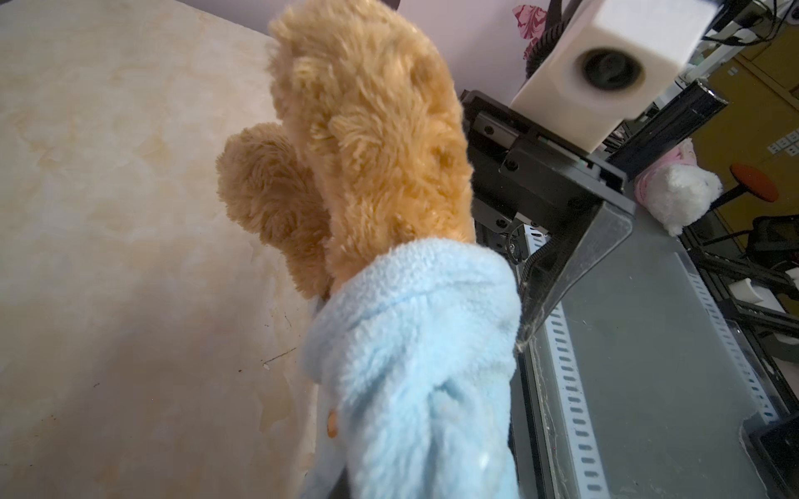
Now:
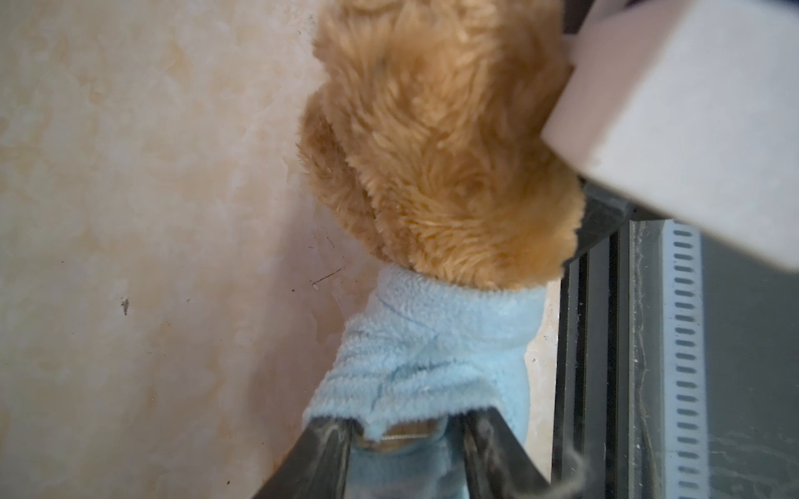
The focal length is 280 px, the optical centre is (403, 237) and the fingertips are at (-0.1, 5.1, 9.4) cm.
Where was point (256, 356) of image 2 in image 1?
[178, 454]
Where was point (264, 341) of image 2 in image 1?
[193, 434]
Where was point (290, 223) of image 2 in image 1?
[248, 301]
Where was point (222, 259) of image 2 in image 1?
[158, 335]
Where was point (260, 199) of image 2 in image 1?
[218, 277]
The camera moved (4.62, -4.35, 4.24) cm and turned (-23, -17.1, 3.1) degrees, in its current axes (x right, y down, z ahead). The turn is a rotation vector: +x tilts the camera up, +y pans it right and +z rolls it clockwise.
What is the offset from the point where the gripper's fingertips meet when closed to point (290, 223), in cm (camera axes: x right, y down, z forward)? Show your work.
In image 1: (248, 301)
Lens distortion: small
Without the rotation = (248, 301) rotated by (23, 17.1, -3.1) degrees = (346, 191)
Shift in x = 346 - 290 = 56 px
Pixels from centre = 346 - 403 = -57 px
Depth = (focal length · move right - pixels from centre · move ahead) / shift = (280 · 4.62 - (-57) · 4.24) / 56 = (1293.6 - (-241.68)) / 56 = 1535.28 / 56 = 27.4 cm
Right of the camera = (x - centre x) · depth / focal length = (290 - 403) · 27.4 / 280 = -11.1 cm
Down from the camera = (y - centre y) · depth / focal length = (223 - 237) · 27.4 / 280 = -1.4 cm
From the fingertips = (right, down, depth) - fingertips = (-11.1, -1.4, 27.4) - (-0.1, 5.1, 9.4) = (-11.0, -6.5, 18.0) cm
Between the fingers? no
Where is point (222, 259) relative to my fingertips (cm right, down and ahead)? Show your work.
In image 1: (158, 335)
Lens distortion: small
Without the rotation = (158, 335) rotated by (23, 17.1, -3.1) degrees = (288, 220)
Shift in x = 288 - 222 = 66 px
Pixels from centre = 288 - 403 = -115 px
Depth = (focal length · move right - pixels from centre · move ahead) / shift = (280 · 4.62 - (-115) · 4.24) / 66 = (1293.6 - (-487.6)) / 66 = 1781.2 / 66 = 27.0 cm
Right of the camera ≈ -17.6 cm
Down from the camera ≈ 2.0 cm
From the fingertips = (right, down, depth) - fingertips = (-17.6, 2.0, 27.0) - (-0.1, 5.1, 9.4) = (-17.5, -3.1, 17.6) cm
Between the fingers? no
